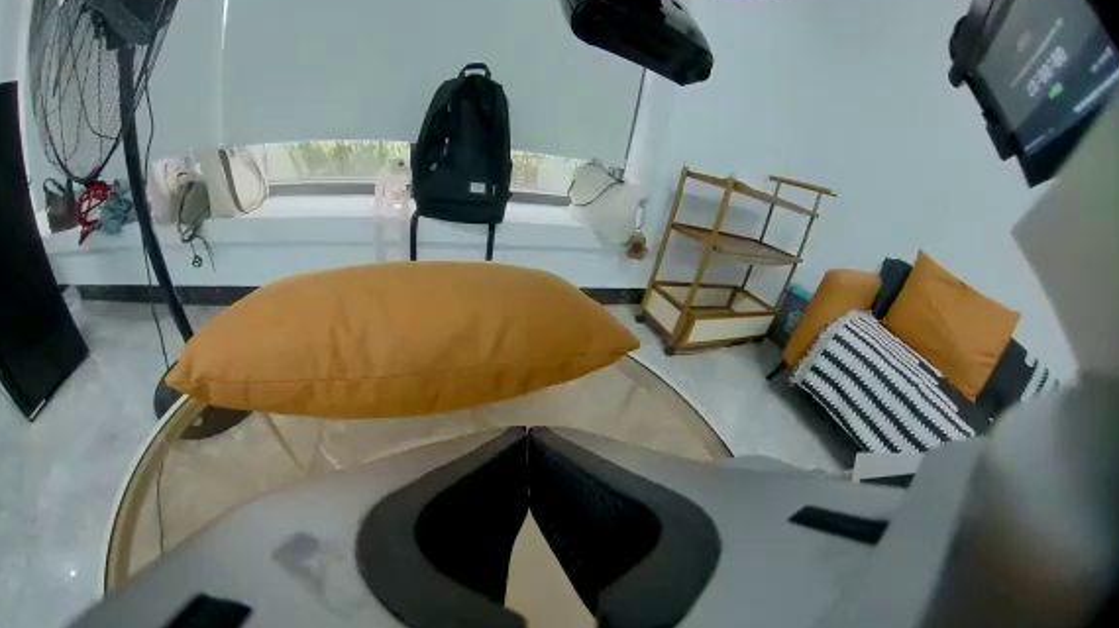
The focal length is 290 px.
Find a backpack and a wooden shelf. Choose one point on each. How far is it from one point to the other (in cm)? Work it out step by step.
Backpack: pixel (462, 144), depth ≈ 87.6 cm
Wooden shelf: pixel (731, 248), depth ≈ 88.9 cm
Difference across the image ≈ 96.5 cm
Depth difference = 88.9 - 87.6 = 1.3 cm
Total distance = √(difference across the image² + depth difference²) = √(96.5² + 1.3²) = 96.5 cm
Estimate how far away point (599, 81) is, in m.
0.989
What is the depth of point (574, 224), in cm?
108.8
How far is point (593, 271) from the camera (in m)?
1.199
